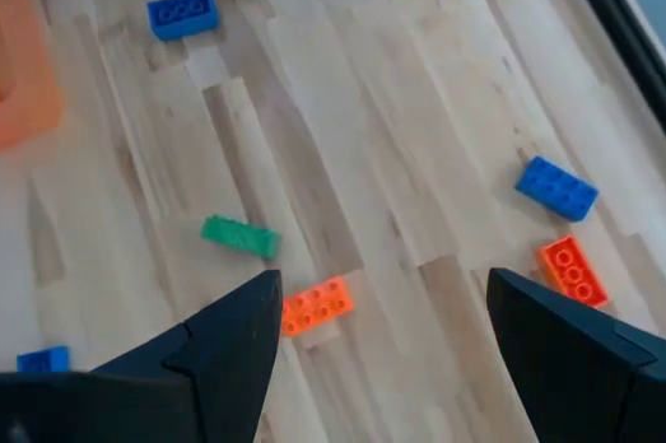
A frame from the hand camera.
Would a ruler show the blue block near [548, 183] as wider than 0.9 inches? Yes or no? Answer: Yes
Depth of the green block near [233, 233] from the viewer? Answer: 14.7 inches
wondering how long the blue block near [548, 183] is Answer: 2.7 inches
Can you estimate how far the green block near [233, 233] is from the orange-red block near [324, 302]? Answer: 4.0 inches
